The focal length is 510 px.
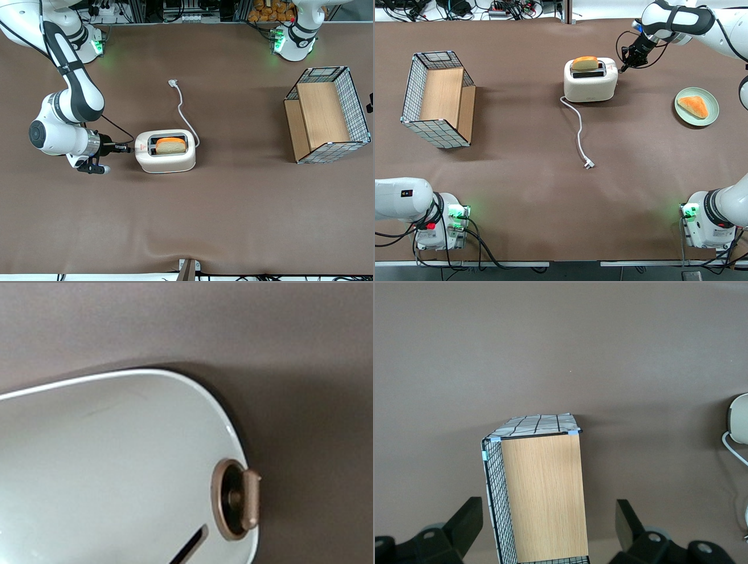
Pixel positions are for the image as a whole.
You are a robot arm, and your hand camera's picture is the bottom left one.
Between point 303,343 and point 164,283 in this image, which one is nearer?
point 303,343

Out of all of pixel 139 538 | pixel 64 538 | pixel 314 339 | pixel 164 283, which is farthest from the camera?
pixel 164 283

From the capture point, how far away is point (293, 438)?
0.268 meters

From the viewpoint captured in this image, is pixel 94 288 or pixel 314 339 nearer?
pixel 314 339

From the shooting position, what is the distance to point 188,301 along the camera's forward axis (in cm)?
27.0

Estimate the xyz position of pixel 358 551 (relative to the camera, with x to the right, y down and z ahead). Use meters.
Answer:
(0.094, 0.070, 0.272)

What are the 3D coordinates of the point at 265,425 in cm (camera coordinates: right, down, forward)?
(4.2, 0.1, 27.3)

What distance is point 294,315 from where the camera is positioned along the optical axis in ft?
0.815

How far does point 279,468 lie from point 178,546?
0.321 ft

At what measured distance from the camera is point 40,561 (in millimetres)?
152

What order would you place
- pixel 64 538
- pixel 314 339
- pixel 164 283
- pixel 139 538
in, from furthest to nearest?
1. pixel 164 283
2. pixel 314 339
3. pixel 139 538
4. pixel 64 538

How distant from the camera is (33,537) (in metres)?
0.154

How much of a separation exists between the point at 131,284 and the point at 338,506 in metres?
0.164

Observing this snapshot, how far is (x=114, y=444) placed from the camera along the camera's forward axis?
202mm

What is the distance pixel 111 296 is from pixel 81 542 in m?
0.167

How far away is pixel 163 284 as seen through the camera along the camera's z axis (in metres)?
0.273

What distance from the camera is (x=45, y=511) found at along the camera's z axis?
16.2 centimetres

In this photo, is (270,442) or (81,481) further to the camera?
(270,442)

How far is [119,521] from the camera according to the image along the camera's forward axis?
17.7cm

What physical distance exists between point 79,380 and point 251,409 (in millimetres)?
99

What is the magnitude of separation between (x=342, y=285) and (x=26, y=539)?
0.574 ft

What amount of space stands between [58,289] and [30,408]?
0.330 ft

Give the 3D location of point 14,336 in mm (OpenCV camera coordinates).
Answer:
(-107, -54, 327)
